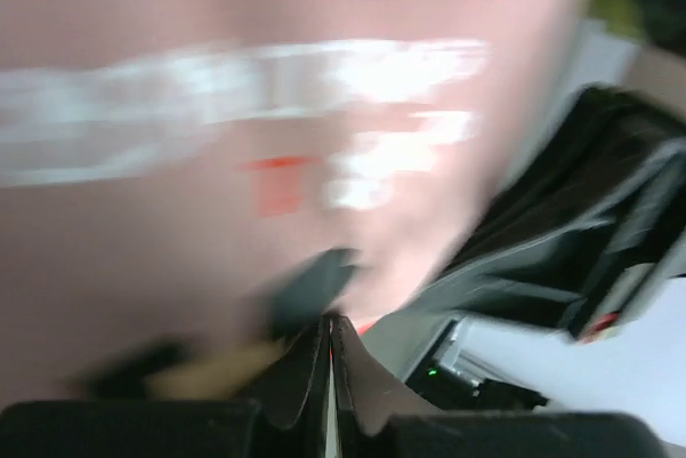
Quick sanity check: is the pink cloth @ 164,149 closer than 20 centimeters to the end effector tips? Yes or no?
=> Yes.
